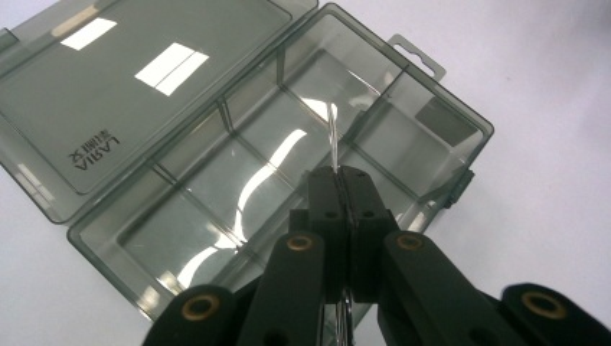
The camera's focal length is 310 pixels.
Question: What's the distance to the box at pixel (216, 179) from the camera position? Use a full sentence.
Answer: The z-distance from the camera to the box at pixel (216, 179) is 19.7 centimetres.

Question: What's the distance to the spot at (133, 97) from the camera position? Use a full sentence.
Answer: The z-distance from the camera to the spot at (133, 97) is 20.6 centimetres.

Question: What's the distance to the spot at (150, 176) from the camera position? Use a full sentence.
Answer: The z-distance from the camera to the spot at (150, 176) is 17.2 centimetres.

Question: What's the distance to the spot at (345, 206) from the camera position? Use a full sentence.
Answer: The z-distance from the camera to the spot at (345, 206) is 8.7 centimetres.

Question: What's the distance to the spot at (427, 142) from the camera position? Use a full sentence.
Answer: The z-distance from the camera to the spot at (427, 142) is 22.1 centimetres.

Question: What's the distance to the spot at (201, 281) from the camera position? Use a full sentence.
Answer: The z-distance from the camera to the spot at (201, 281) is 18.1 centimetres.

